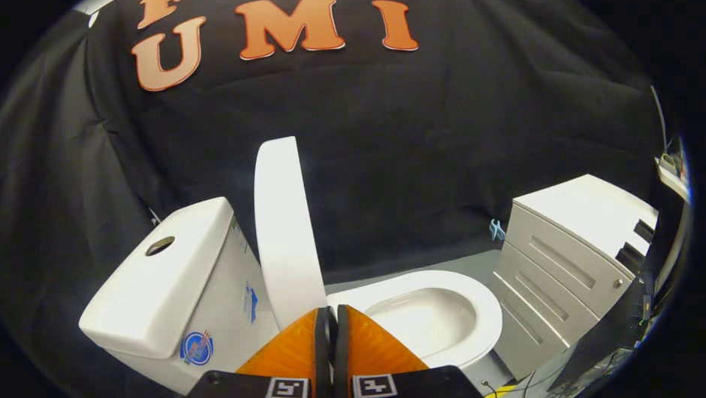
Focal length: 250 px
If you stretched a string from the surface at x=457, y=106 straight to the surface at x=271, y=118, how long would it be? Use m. Roughly 0.825 m.
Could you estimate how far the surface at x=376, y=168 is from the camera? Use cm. Approximately 104.1 cm.
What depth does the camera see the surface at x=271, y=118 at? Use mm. Roughly 852 mm from the viewpoint.
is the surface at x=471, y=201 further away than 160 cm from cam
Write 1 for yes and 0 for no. 0
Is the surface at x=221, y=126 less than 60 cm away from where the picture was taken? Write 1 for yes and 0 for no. 0
